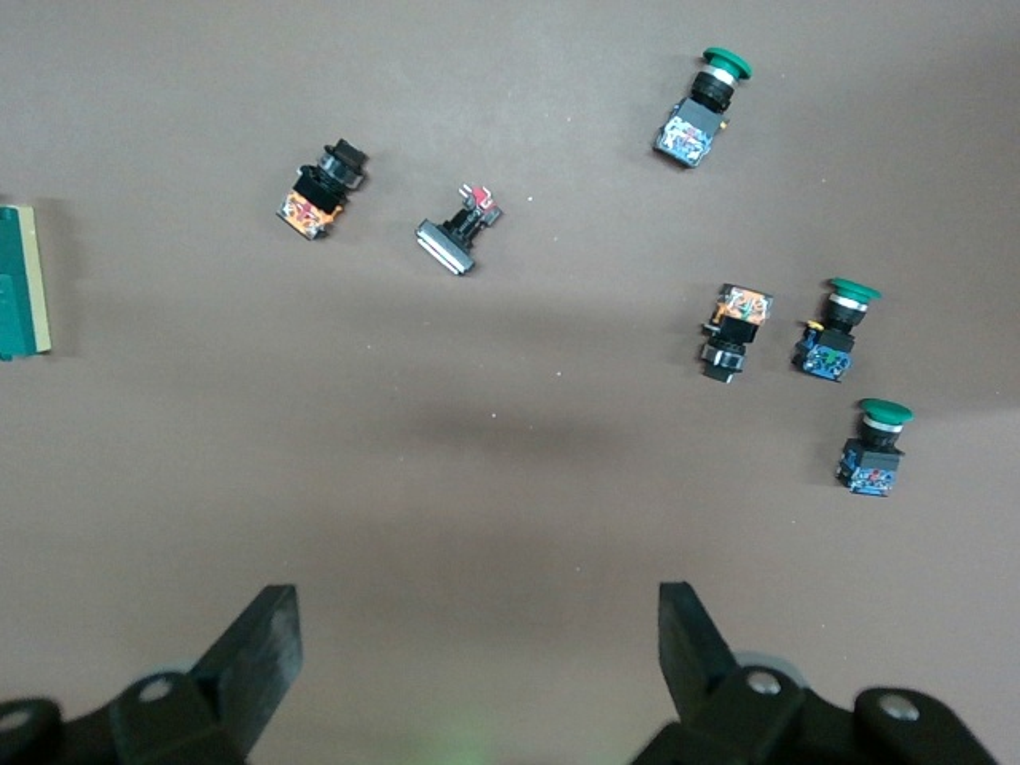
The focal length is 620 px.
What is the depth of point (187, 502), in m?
0.574
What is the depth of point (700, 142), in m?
0.448
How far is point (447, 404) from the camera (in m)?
0.539
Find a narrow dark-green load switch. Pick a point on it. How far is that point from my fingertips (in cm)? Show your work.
Where the fingertips would meet: pixel (473, 609), depth ~ 16.4 cm
Narrow dark-green load switch: pixel (23, 298), depth ~ 50.3 cm
Ahead = object depth - fingertip depth = 50.3 - 16.4 = 33.9 cm
Right of the fingertips ~ -39.4 cm
Down from the fingertips ~ -13.1 cm
Straight-line distance = sqrt(ahead**2 + right**2 + down**2) = sqrt(33.9**2 + (-39.4)**2 + (-13.1)**2) = 53.6 cm
